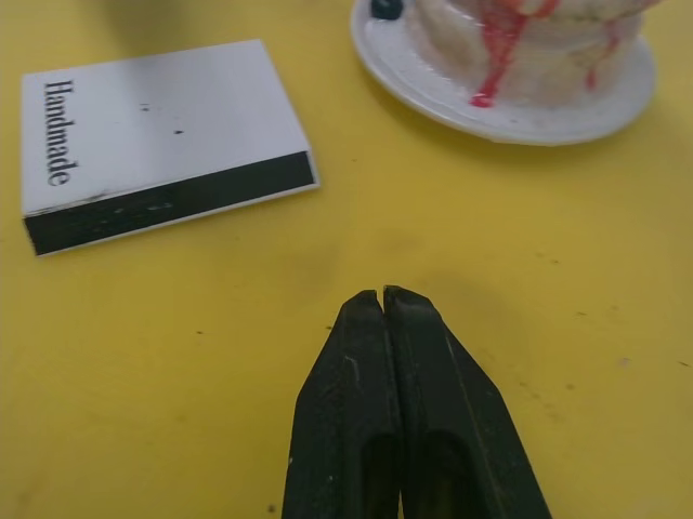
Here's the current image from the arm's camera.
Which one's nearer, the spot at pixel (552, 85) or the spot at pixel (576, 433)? spot at pixel (576, 433)
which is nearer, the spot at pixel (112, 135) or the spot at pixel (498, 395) spot at pixel (498, 395)
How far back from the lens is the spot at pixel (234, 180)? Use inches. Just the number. 5.3
